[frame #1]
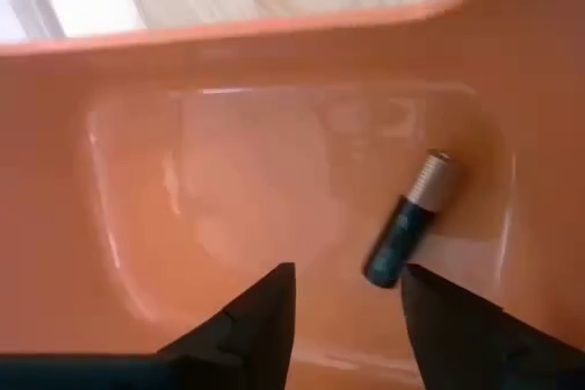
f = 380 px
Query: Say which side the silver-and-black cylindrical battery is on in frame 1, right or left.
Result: Right
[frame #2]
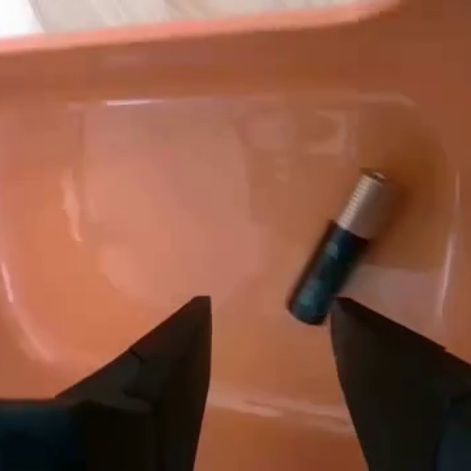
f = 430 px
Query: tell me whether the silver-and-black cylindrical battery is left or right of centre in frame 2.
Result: Right
